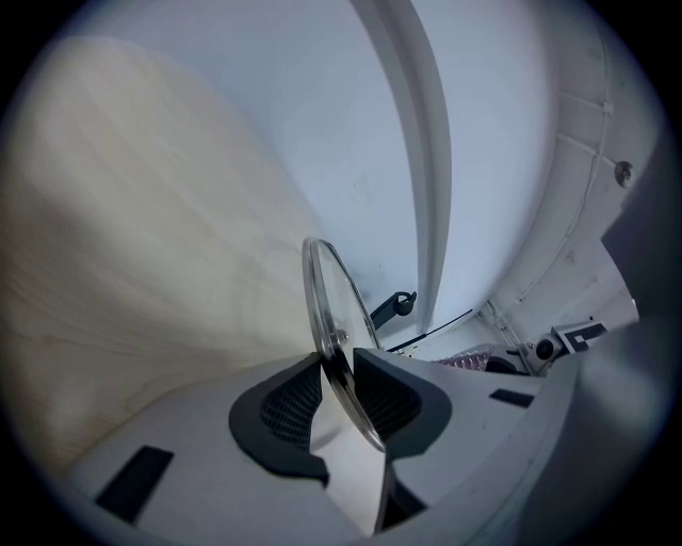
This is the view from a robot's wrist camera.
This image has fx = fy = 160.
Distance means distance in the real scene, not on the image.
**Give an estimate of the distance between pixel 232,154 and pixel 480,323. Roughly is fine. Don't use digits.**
Four hundred thirty-four centimetres

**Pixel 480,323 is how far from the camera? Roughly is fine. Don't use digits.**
Two hundred seventy-six centimetres

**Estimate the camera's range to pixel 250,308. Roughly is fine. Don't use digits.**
Thirteen centimetres

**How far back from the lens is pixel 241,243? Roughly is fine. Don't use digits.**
Sixteen centimetres

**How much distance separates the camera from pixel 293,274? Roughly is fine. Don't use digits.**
Twenty-six centimetres

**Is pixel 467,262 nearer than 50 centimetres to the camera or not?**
No

